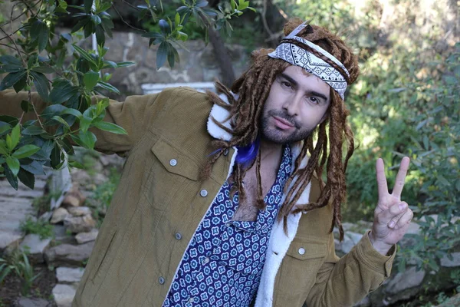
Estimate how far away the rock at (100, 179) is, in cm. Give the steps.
Edges: (93, 178), (107, 178)
Actual span ≈ 13.8 cm
Span in pixels = 107 - 93 = 14 px
Focal length ≈ 630 px
Depth = focal length × actual span / span in pixels = 630 × 13.8 / 14 = 621.0 cm
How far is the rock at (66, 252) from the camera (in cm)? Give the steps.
Edges: (44, 256), (91, 253)
Actual span ≈ 33.8 cm
Span in pixels = √((91 - 44)² + (256 - 253)²) = 47 px
Depth = focal length × actual span / span in pixels = 630 × 33.8 / 47 = 453.1 cm
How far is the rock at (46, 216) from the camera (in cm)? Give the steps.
Edges: (38, 219), (53, 211)
Actual span ≈ 13.1 cm
Span in pixels = √((53 - 38)² + (219 - 211)²) = 17 px
Depth = focal length × actual span / span in pixels = 630 × 13.1 / 17 = 485.5 cm
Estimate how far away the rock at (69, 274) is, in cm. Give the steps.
Edges: (55, 273), (82, 274)
Actual span ≈ 19.1 cm
Span in pixels = √((82 - 55)² + (274 - 273)²) = 27 px
Depth = focal length × actual span / span in pixels = 630 × 19.1 / 27 = 445.7 cm
